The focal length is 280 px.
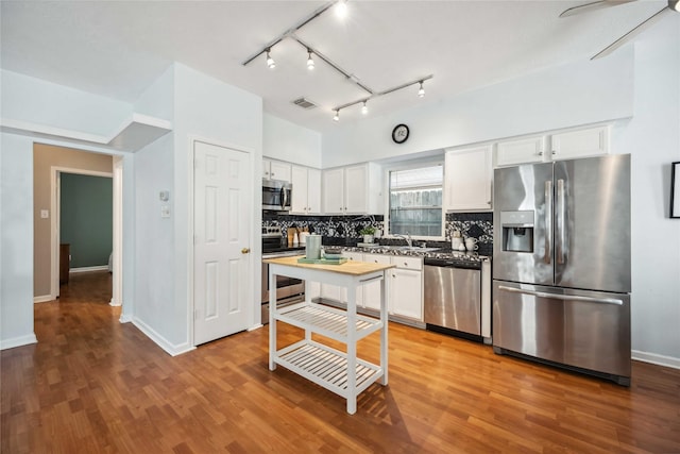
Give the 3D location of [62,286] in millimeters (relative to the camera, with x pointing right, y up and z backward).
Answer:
(-5334, -1142, -5469)

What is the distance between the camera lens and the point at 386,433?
1.77 metres

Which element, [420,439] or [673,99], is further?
[673,99]

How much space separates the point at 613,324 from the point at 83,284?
818 centimetres

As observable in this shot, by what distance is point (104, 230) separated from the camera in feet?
24.3

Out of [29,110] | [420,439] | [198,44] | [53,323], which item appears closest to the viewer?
[420,439]

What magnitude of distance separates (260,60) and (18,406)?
331cm

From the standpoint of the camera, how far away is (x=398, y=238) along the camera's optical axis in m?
4.39

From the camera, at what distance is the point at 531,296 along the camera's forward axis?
266cm

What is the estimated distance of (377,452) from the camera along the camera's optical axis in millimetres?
1619

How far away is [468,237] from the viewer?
3.68 metres

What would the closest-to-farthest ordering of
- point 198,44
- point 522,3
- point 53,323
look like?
point 522,3
point 198,44
point 53,323

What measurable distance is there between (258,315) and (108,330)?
1.78m

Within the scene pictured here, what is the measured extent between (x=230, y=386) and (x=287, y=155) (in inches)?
124

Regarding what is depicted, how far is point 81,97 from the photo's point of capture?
332 cm

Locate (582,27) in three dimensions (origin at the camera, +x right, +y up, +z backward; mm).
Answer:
(1958, 1611, -2297)

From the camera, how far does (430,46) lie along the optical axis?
2518 millimetres

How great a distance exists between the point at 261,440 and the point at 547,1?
3498 mm

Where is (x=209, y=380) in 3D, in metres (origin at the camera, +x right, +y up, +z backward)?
(-1.08, -1.27, -2.37)

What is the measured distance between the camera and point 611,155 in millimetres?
2385

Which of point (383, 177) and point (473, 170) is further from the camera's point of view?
point (383, 177)

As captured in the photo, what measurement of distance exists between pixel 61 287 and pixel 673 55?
9167 mm

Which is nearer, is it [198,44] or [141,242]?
[198,44]
